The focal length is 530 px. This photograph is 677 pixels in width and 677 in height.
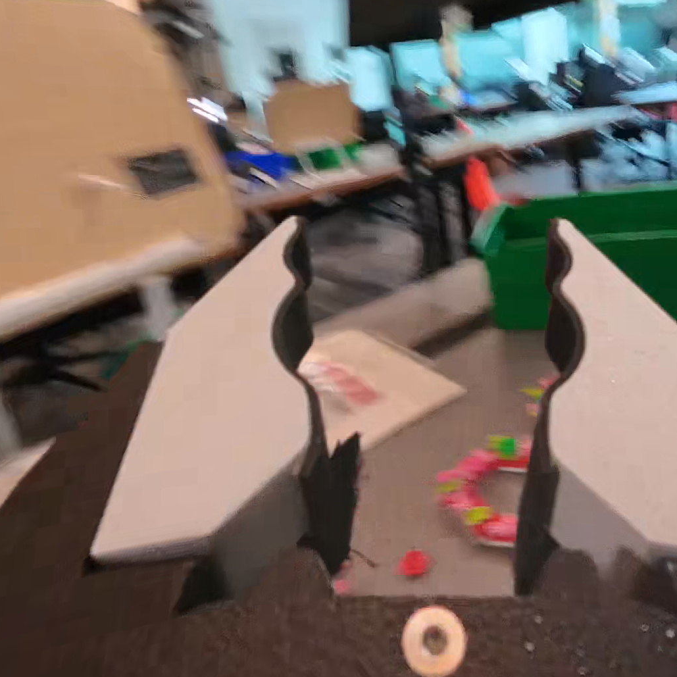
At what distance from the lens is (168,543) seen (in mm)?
69

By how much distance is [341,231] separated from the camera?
4411 mm

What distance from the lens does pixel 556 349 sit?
101 millimetres

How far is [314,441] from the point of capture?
7.8 centimetres

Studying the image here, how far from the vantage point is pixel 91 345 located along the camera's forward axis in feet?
8.852

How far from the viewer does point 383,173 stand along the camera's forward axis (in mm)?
1885

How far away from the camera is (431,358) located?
548mm

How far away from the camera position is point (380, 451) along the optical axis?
435 millimetres

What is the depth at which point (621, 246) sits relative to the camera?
461 mm

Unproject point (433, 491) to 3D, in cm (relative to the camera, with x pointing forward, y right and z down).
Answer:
(38.0, 7.1, 10.4)

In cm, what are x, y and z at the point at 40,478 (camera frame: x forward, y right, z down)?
(7.9, -3.7, 1.7)
